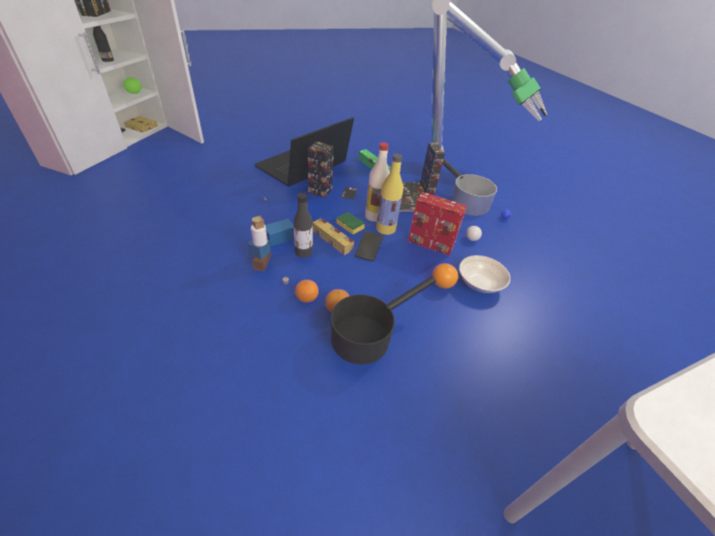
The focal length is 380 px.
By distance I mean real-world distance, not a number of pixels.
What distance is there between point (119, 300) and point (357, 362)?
71.8 centimetres

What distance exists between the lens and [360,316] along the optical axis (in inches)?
44.21

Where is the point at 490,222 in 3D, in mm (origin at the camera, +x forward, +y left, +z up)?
(1537, -540, 184)

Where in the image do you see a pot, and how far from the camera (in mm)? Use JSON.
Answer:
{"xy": [474, 188], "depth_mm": 1658}

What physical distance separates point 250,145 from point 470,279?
1.260 meters

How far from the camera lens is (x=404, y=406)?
0.933 meters

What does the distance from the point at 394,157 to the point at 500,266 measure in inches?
20.11

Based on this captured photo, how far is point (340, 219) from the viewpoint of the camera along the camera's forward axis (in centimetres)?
143.1

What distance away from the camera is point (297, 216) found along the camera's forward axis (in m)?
1.197

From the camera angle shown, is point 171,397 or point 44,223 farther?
point 44,223

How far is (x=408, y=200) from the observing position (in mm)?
1585

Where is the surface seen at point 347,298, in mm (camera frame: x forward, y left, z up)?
(1055, 29, -86)

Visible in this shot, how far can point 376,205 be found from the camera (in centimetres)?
143.1

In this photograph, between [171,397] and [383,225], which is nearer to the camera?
[171,397]

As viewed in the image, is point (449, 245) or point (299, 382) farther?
point (449, 245)

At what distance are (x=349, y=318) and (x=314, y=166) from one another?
68.8cm

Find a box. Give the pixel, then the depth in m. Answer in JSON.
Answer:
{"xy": [320, 169], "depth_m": 1.495}

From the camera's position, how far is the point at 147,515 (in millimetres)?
729

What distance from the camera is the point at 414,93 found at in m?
2.602

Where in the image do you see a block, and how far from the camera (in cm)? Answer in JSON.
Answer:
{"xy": [280, 231], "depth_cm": 130.7}
